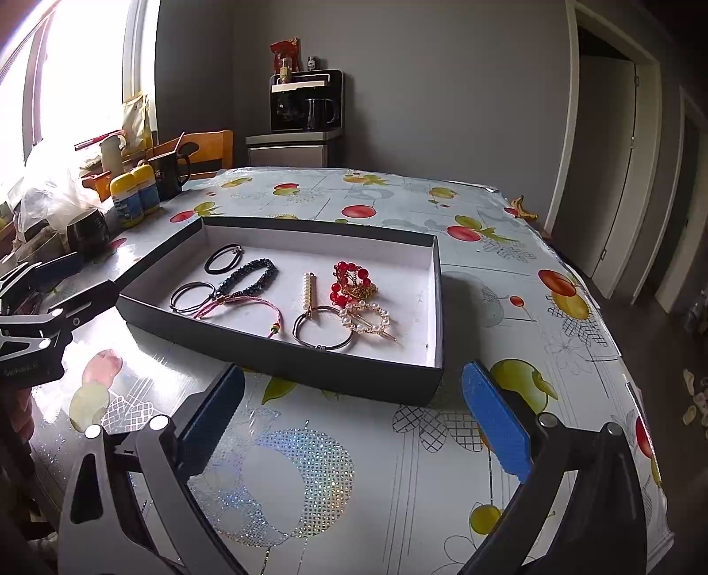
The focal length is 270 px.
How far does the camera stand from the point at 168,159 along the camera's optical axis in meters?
0.495

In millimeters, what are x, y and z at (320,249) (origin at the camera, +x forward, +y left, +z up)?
(298, 33, 46)

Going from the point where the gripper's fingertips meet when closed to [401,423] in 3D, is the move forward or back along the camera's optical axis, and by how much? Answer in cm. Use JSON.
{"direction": "forward", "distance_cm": 2.0}

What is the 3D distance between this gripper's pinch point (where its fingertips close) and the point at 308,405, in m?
0.054

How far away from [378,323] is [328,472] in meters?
0.123

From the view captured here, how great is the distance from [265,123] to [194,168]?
74.5 cm

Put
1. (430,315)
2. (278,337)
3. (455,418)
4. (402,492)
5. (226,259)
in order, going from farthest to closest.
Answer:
(226,259) > (430,315) > (278,337) > (455,418) > (402,492)

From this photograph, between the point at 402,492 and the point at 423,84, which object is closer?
the point at 402,492

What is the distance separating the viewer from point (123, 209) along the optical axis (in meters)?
0.381

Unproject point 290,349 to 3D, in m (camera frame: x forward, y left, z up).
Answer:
(0.148, 0.034, -0.033)

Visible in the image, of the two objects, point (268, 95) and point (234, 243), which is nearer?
point (234, 243)

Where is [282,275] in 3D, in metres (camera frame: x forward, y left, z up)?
(0.267, 0.068, 0.015)

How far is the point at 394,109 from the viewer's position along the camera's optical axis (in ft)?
3.846

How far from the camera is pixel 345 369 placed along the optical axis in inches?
5.82

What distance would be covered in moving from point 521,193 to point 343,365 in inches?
63.08

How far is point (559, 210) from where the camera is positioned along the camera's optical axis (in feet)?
4.779

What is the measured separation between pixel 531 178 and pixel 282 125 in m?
1.425

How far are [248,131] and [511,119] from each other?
4.873 ft

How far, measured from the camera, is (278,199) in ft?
1.549

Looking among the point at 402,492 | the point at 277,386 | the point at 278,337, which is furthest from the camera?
the point at 278,337

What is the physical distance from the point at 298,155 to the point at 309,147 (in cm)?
6.7

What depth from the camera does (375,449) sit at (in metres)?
0.136

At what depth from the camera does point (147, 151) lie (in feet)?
2.355

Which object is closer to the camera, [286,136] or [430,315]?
[430,315]

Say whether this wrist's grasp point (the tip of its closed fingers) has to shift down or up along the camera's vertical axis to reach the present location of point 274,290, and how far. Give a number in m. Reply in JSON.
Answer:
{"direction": "up", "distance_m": 0.037}

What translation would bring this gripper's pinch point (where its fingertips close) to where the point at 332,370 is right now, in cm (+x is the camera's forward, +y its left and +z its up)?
(2.2, 1.2, -1.0)

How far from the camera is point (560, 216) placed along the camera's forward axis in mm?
1478
